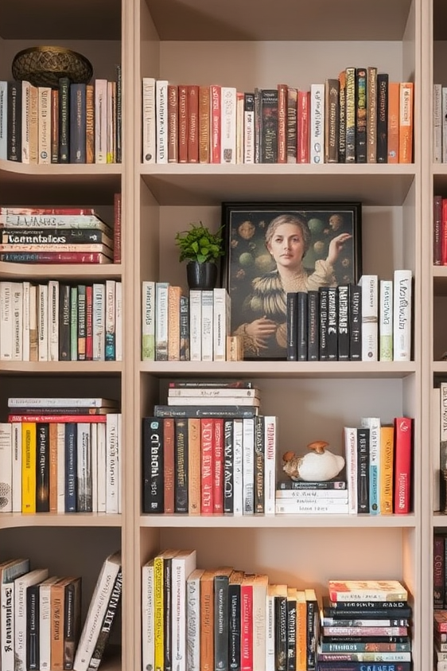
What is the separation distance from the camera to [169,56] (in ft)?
8.55

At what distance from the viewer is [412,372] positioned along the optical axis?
2.13 m

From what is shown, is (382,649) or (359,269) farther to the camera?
(359,269)

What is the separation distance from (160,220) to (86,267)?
1.33 feet

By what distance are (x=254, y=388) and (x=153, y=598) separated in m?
0.65

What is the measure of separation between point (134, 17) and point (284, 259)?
0.76 metres

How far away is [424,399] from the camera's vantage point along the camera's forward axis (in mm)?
2094

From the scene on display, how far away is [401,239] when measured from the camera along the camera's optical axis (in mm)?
2452

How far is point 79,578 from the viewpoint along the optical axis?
7.67 ft

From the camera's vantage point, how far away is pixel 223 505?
2.16 metres

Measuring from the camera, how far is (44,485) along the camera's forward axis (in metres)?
2.20

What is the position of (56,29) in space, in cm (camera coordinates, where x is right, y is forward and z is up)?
(-50, 259, 91)

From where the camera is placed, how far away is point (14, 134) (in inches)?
90.5

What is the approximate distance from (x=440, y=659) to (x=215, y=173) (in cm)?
145

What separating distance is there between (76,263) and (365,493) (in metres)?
1.00

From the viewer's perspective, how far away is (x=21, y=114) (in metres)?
2.30

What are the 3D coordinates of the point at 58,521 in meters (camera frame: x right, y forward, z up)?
(-0.44, 2.13, -0.50)

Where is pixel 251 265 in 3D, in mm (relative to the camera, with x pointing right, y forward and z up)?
(87, 2444, 206)

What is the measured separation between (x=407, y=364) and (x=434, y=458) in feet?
0.87
